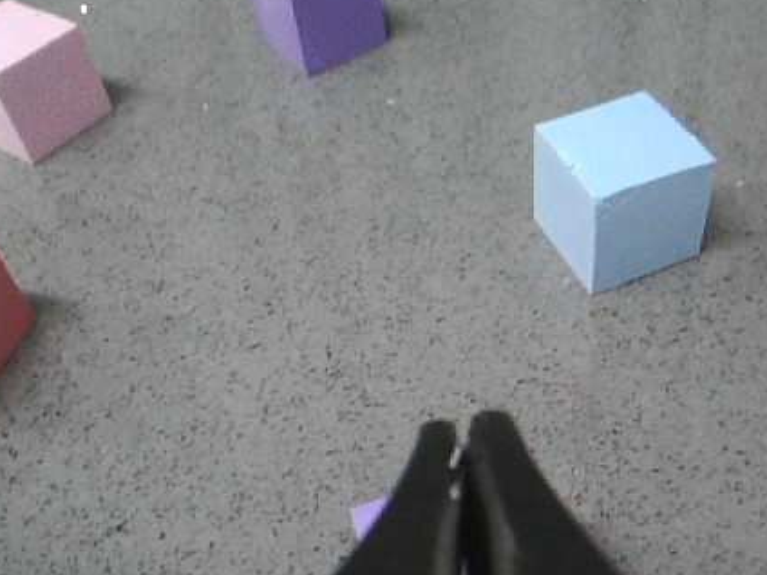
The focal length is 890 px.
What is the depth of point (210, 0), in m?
0.627
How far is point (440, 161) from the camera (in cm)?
49.0
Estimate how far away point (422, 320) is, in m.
0.410
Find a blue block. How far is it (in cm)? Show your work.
Pixel: (621, 170)
Opposite edges: (598, 105), (652, 270)
Size in pixels = √((652 − 598)² + (270 − 105)²) = 174 px
Actual size ≈ 8.1 cm
Distance from the camera = focal length × actual size / size in pixels = 890 × 8.1 / 174 = 41.4 cm
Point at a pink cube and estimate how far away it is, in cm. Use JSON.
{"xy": [18, 76], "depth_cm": 47.8}
